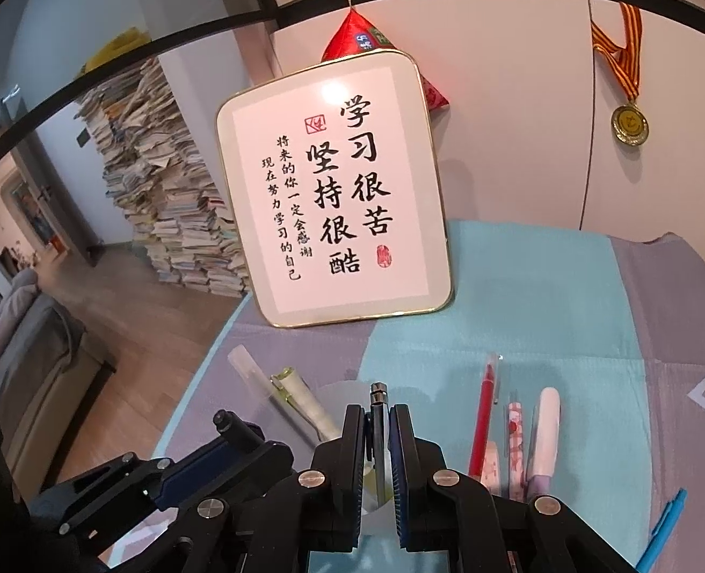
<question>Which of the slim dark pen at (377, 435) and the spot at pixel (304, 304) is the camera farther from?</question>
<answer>the spot at pixel (304, 304)</answer>
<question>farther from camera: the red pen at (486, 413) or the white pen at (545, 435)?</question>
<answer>the red pen</answer>
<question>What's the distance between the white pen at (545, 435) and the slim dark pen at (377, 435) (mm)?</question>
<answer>139 millimeters</answer>
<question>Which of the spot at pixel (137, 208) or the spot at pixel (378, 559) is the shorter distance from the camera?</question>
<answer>the spot at pixel (378, 559)</answer>
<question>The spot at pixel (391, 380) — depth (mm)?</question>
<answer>259 millimeters</answer>
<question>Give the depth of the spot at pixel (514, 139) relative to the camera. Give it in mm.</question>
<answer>445 millimeters</answer>
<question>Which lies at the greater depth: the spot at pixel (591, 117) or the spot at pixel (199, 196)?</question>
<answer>the spot at pixel (199, 196)</answer>
